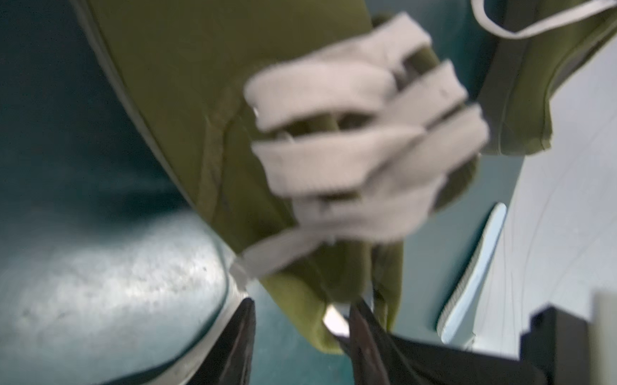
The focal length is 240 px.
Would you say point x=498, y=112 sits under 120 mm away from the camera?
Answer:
no
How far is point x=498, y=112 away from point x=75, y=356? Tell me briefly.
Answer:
Roughly 345 mm.
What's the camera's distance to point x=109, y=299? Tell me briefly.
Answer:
104 mm or so.
